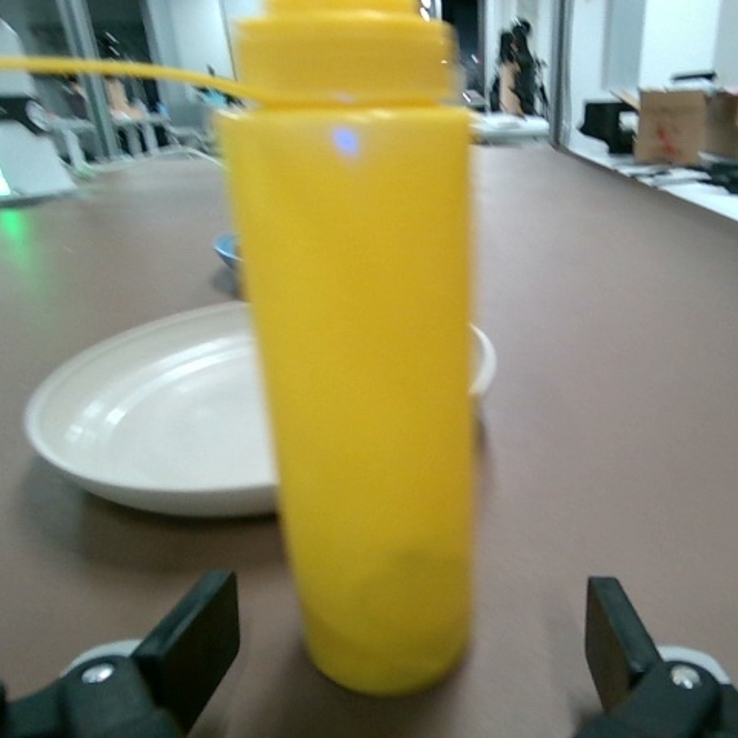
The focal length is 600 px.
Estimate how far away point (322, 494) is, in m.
0.124
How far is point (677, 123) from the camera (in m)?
1.156
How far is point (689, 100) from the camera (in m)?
1.131
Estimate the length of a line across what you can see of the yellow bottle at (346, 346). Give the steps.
True size ~ 4.2 cm
Endpoints: (260, 348), (470, 345)
Apparent size = sqrt((470 - 260)**2 + (348 - 345)**2) = 210 px
